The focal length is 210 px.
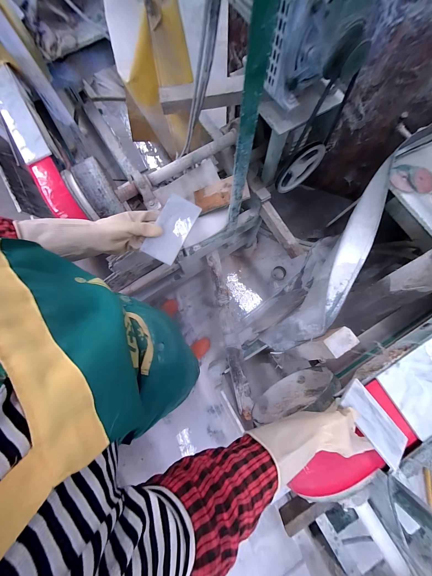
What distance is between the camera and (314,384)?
0.682m

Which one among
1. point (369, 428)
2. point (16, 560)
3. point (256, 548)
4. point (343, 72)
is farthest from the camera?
point (256, 548)

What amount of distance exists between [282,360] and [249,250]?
0.748 m

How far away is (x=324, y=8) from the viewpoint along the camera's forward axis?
44.8 cm

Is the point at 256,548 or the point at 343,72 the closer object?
the point at 343,72

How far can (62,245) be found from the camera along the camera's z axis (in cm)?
37.1

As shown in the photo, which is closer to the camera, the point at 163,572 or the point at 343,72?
the point at 163,572

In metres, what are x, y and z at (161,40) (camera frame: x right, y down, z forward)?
(-0.147, -0.673, 0.568)

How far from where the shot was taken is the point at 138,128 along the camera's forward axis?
110.6 cm

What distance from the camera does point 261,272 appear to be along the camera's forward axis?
133.0cm

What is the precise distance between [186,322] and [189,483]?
1026 millimetres

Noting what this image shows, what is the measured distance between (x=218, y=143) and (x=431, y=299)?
3.098 ft

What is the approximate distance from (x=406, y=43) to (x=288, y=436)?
46.87 inches

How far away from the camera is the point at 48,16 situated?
0.749 m

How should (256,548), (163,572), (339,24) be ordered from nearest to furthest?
(163,572), (339,24), (256,548)

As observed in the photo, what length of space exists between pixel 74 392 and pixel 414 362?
653 mm

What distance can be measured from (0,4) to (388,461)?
5.106ft

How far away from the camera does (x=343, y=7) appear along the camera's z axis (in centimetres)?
42.2

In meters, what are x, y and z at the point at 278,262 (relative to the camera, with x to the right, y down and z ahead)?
(0.399, -0.165, 1.335)

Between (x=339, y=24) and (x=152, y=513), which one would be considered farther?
(x=339, y=24)

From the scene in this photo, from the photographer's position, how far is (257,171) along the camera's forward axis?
857 millimetres

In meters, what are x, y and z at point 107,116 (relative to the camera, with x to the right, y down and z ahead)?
(-0.776, -1.231, 1.500)

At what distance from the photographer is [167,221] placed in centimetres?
46.6
